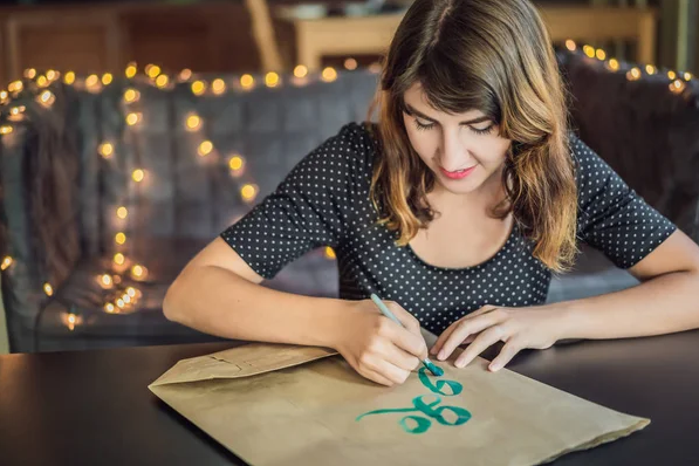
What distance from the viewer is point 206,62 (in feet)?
16.4

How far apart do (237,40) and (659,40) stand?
2.17 metres

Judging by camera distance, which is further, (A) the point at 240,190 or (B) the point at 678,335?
(A) the point at 240,190

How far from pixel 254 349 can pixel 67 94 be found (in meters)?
1.42

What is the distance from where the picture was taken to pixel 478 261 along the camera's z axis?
1.42m

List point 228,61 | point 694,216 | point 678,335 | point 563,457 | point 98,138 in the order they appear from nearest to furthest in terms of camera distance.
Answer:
1. point 563,457
2. point 678,335
3. point 694,216
4. point 98,138
5. point 228,61

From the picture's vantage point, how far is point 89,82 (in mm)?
2371

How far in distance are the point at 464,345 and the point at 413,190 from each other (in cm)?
36

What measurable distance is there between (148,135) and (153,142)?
22 mm

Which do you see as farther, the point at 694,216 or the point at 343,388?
the point at 694,216

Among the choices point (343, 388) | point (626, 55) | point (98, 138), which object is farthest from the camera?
point (626, 55)

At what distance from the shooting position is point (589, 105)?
2.30m

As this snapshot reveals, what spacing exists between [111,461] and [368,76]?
171cm

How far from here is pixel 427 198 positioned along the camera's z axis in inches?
57.2

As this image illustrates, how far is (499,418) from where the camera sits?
0.92 m

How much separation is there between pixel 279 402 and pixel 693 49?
2859mm

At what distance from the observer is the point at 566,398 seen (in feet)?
3.18

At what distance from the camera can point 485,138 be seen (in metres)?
1.25

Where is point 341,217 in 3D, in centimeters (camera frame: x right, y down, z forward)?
(-1, -2, 143)

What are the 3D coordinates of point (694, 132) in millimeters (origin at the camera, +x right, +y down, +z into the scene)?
(668, -193, 1905)

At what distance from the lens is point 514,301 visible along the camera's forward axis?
56.6 inches

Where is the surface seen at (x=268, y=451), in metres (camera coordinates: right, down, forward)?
(-0.07, 0.19, 0.87)

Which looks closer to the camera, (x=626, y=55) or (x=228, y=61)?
(x=626, y=55)
